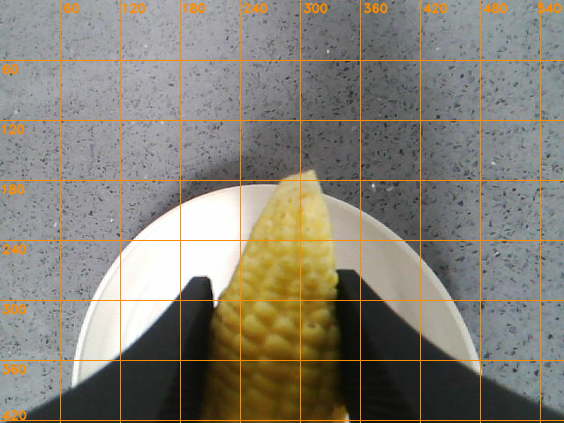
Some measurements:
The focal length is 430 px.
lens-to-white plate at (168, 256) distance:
23 cm
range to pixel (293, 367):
10 cm
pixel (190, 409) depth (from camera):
9 cm
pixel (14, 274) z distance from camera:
27 cm
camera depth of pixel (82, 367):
22 cm
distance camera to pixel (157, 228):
22 cm
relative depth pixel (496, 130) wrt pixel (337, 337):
11 cm
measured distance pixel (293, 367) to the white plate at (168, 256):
15 cm
